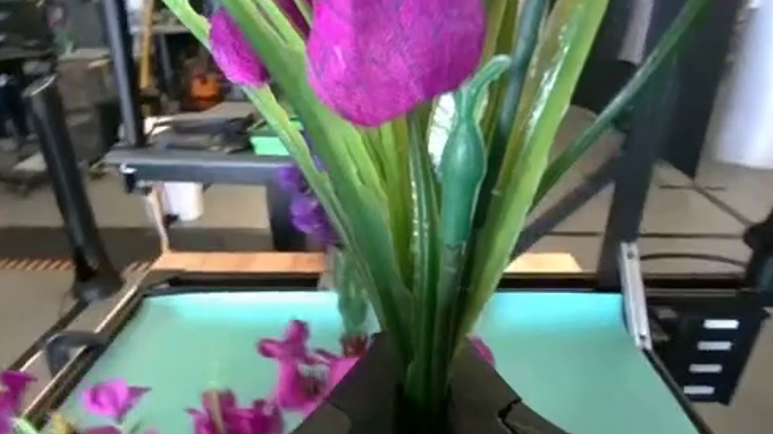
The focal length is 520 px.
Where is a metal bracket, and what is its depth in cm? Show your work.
Pixel: (634, 296)
Edge pixels: (626, 242), (641, 347)
Apparent span = sqrt((641 - 626)**2 + (347 - 242)**2) = 106 px
Real span ~ 14.9 cm
Depth = focal length * real span / apparent span = 520 * 14.9 / 106 = 73.1 cm
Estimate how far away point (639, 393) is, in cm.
60.4
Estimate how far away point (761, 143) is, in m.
3.597
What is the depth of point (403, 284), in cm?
9.3
